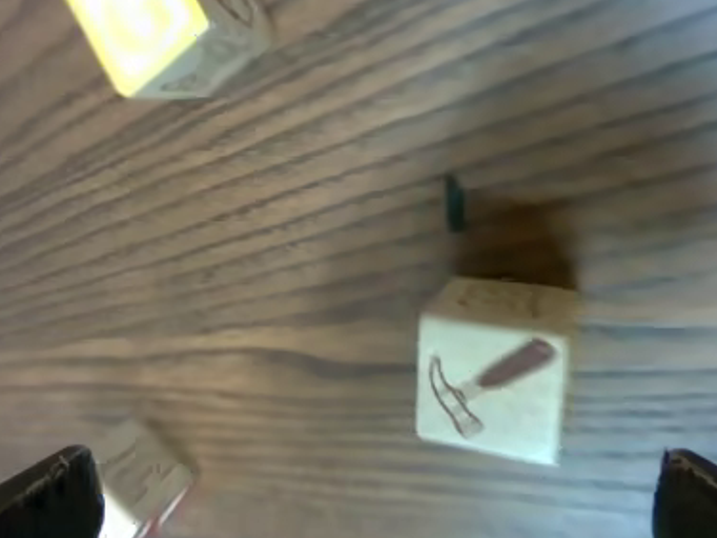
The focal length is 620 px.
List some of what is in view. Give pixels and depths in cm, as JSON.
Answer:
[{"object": "yellow cube", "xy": [159, 0], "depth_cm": 13.6}]

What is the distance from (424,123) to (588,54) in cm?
4.0

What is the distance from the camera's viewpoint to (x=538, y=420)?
0.411 ft

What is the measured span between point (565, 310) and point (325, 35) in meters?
0.089

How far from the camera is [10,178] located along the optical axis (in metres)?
0.210

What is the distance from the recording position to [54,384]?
0.737 ft

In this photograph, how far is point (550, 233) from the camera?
0.473 ft

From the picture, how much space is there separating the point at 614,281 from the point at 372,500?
94 millimetres

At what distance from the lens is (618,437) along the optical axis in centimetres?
14.9

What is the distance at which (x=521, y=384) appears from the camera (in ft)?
0.410

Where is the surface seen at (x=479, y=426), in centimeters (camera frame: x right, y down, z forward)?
(2.6, 3.3, 13.1)

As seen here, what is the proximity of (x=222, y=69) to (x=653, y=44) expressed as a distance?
103 millimetres

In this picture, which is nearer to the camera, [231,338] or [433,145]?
[433,145]

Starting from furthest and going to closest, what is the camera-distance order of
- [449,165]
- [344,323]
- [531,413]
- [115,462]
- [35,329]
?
[35,329]
[115,462]
[344,323]
[449,165]
[531,413]

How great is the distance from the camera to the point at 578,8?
0.430ft

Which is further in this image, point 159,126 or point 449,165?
point 159,126

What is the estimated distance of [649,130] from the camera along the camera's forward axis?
0.430 ft

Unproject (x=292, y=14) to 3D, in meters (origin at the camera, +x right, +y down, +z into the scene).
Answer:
(-0.017, -0.065, 0.157)
